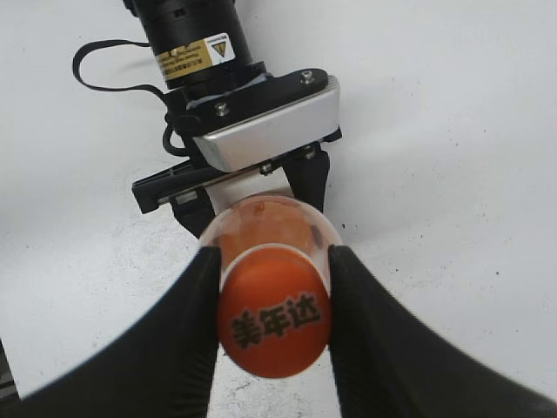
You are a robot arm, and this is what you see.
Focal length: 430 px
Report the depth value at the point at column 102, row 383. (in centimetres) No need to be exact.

6 centimetres

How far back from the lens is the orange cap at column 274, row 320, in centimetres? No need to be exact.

10 centimetres

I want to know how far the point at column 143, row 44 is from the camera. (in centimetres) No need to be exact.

34 centimetres

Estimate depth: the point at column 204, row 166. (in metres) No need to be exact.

0.27 metres

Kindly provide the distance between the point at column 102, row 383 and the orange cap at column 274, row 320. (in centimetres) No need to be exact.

4 centimetres

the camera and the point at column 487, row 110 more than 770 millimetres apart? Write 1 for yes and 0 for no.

0

